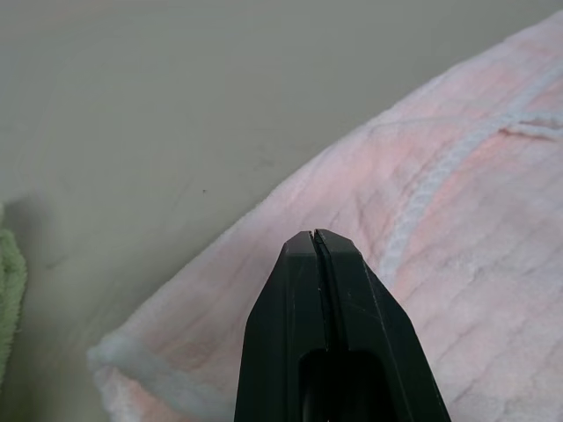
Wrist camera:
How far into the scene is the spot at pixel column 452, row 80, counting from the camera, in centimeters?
21.5 cm

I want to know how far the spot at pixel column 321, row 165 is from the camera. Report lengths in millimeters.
158 mm

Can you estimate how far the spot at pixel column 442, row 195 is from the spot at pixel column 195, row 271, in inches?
4.2 in

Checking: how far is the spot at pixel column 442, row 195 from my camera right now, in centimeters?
14.9 cm

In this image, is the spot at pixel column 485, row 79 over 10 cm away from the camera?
Yes

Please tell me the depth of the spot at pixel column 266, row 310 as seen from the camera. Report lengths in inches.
2.6 in

